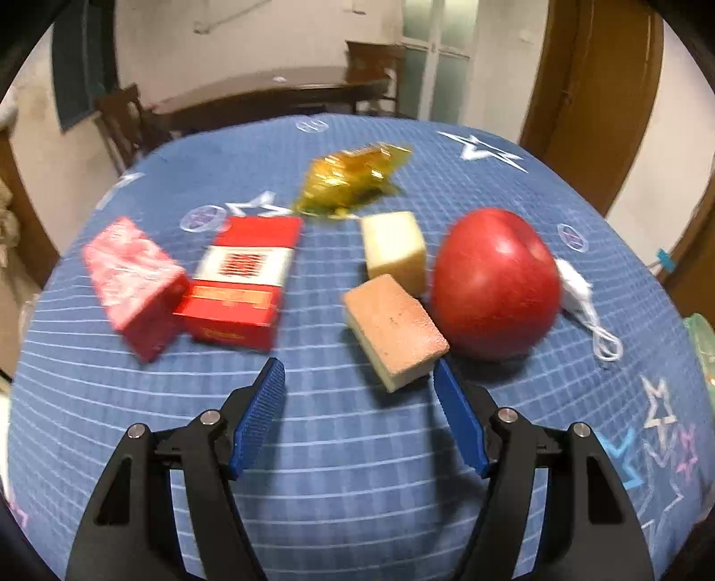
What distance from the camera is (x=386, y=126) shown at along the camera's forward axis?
1.198 feet

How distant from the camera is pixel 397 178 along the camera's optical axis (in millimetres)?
251

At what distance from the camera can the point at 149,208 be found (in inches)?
8.53

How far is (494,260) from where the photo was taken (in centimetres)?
10.2

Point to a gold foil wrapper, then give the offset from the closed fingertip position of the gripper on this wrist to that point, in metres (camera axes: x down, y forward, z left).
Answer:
[353, 179], offset (-0.123, 0.067, 0.005)

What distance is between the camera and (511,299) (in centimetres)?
9.9

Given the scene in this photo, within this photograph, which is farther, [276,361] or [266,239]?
[266,239]

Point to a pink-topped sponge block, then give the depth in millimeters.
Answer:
(396, 331), 114 millimeters

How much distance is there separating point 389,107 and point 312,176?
6.428 feet

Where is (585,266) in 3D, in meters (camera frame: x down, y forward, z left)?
(-0.027, 0.193, -0.211)

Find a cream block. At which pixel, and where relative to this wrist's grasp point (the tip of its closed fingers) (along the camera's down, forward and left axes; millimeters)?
(396, 250), offset (-56, 0, -17)

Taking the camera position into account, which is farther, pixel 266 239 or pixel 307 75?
pixel 307 75

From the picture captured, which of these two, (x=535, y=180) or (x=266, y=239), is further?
(x=535, y=180)

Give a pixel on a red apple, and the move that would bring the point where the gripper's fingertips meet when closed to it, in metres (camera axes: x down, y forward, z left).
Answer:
[496,282], offset (-0.040, -0.030, -0.055)

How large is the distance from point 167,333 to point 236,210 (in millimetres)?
126

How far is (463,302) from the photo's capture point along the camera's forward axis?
0.110 meters

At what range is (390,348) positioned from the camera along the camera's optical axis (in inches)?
4.34

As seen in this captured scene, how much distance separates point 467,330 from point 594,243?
255mm

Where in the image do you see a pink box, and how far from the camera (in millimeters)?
(134, 282), 112 millimeters

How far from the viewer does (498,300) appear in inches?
3.97

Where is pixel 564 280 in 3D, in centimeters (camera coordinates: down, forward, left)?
(-1.0, 15.0, -14.0)

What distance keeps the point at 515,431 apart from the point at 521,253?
72mm

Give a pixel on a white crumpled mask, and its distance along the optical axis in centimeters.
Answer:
[581,295], 14.7 centimeters
